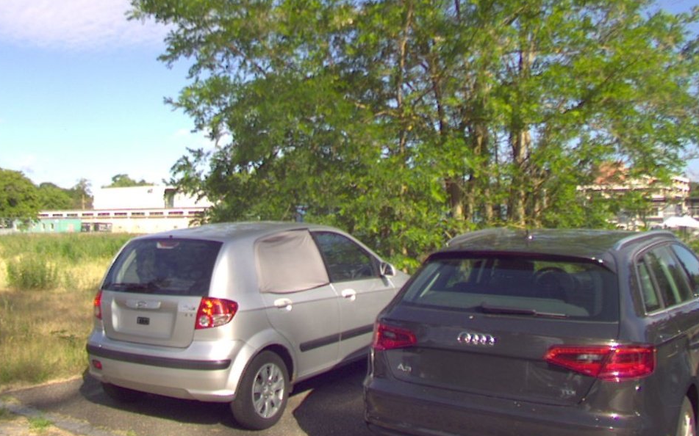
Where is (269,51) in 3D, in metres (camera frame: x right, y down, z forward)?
(-1.09, -2.15, 9.65)

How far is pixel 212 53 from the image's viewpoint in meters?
10.2

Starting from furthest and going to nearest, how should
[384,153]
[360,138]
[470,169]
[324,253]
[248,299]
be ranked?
[470,169]
[384,153]
[360,138]
[324,253]
[248,299]

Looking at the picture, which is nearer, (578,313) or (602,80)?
(578,313)

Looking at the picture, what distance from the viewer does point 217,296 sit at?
16.7 feet

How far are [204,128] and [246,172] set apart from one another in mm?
1904

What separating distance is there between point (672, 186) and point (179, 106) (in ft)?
26.0

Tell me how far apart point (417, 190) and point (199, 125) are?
4.71 m

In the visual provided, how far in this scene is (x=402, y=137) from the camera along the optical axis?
11080 millimetres

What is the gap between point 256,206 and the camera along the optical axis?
10.2 metres

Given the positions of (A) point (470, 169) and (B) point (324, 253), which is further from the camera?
(A) point (470, 169)

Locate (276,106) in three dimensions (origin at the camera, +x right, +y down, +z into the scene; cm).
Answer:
(-89, -130, 877)

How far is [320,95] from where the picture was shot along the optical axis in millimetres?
9391

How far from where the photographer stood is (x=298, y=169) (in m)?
10.9

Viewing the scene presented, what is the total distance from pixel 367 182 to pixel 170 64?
3.13 metres

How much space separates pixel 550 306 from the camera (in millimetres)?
3825

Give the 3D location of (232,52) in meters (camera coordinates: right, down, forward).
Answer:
(-1.63, -2.22, 9.99)

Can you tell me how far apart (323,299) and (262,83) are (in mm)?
3990

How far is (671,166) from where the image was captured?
1049cm

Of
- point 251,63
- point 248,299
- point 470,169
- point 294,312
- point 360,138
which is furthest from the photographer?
point 470,169

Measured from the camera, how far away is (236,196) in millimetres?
10522

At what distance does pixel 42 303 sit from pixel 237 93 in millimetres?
6313

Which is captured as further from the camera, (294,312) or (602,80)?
(602,80)
